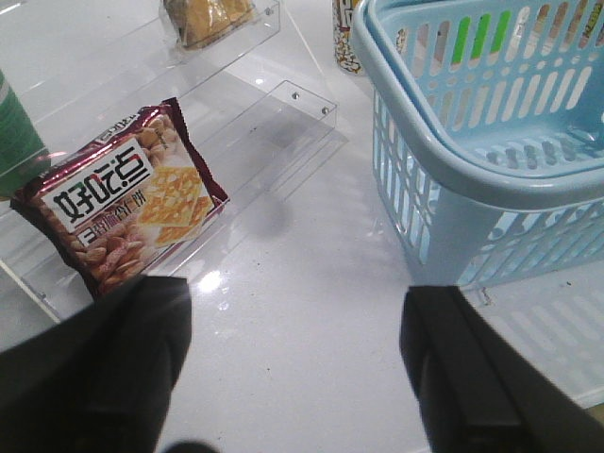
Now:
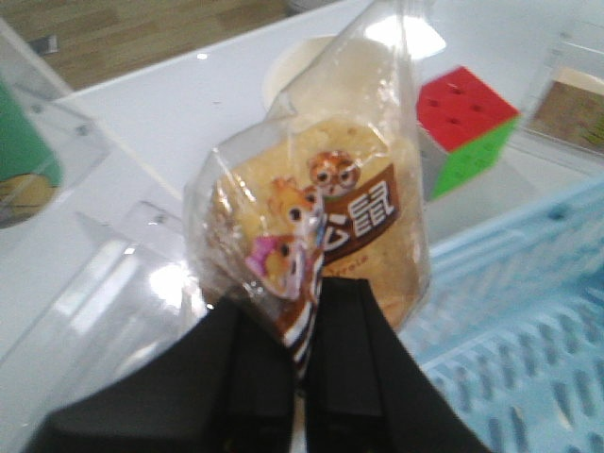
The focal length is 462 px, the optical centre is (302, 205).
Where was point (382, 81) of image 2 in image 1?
out of view
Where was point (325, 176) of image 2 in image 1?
out of view
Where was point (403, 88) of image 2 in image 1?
out of view
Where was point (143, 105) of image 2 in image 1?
out of view
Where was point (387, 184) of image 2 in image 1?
out of view
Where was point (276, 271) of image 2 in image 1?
out of view
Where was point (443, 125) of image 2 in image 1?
out of view
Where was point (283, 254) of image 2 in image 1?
out of view
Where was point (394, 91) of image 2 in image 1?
out of view
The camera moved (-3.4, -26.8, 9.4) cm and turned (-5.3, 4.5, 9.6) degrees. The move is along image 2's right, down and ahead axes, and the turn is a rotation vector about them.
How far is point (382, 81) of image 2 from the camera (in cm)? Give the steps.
In image 1: out of view, so can't triangulate
Depth by eye ≈ 13.7 cm
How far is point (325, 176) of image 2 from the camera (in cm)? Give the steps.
In image 1: out of view, so can't triangulate
Depth by eye ≈ 11.2 cm
